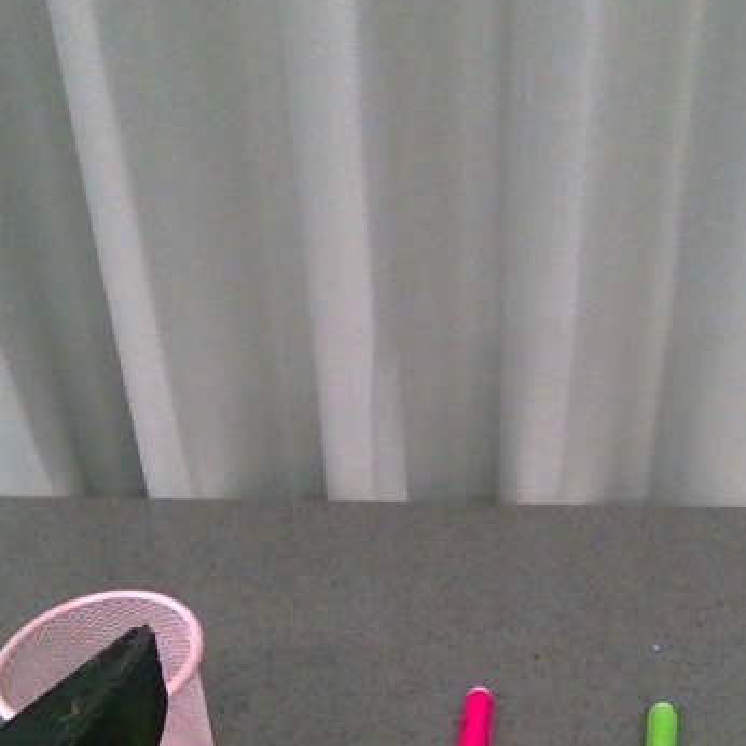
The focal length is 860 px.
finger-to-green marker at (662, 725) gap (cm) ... 38.0
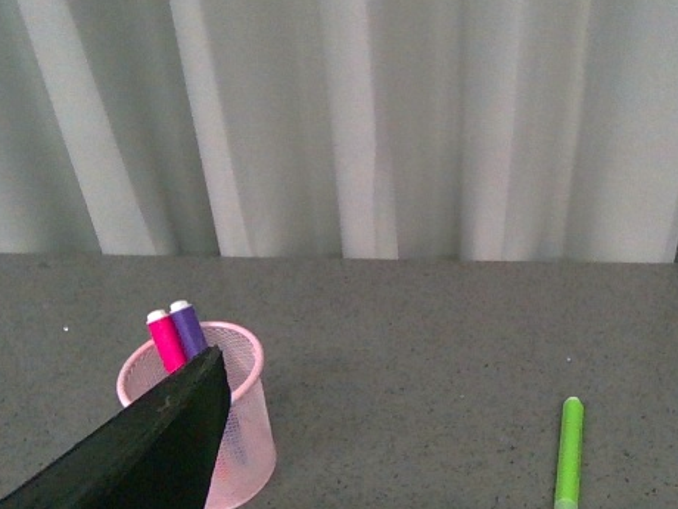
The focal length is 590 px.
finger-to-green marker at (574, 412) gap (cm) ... 38.1
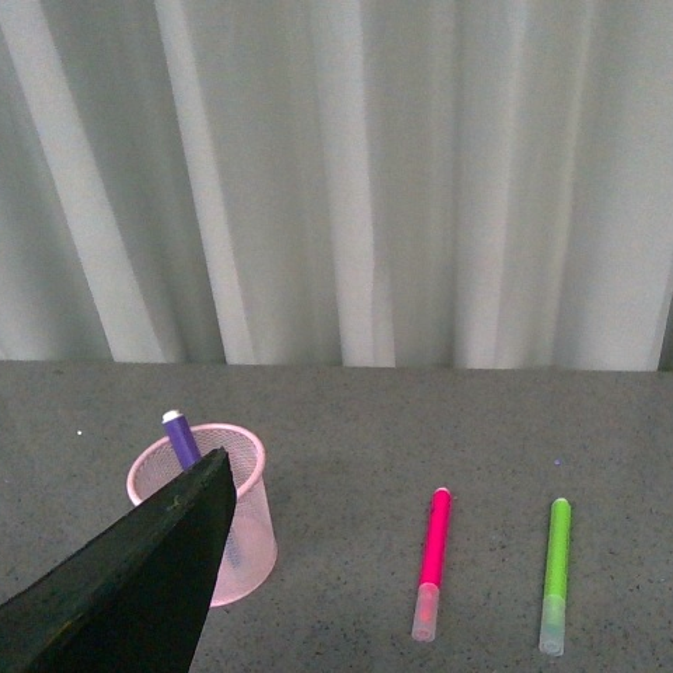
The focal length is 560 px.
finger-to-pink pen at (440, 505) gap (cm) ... 36.4
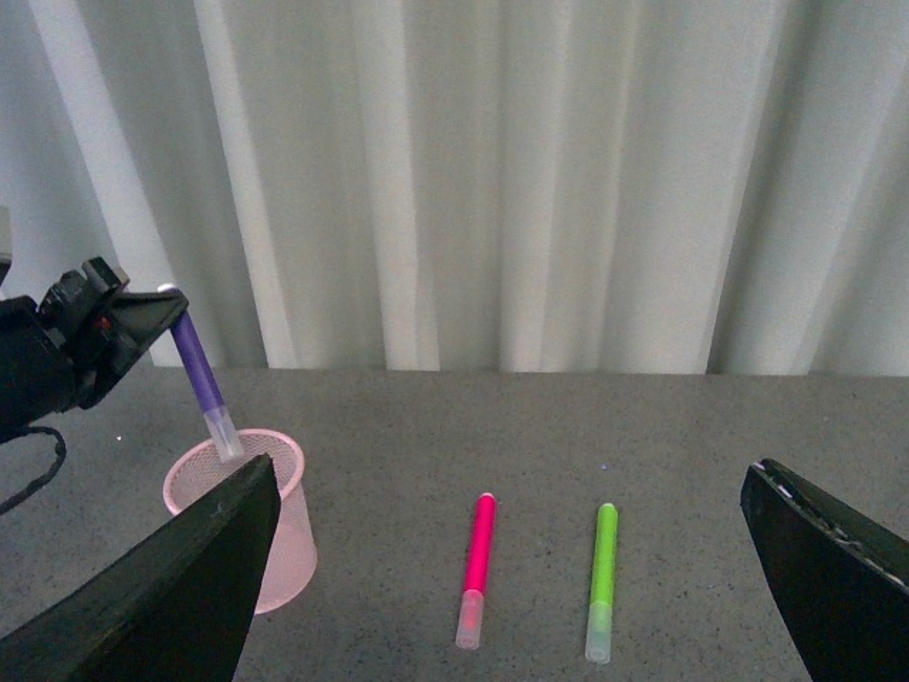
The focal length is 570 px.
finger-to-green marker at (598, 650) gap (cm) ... 31.8
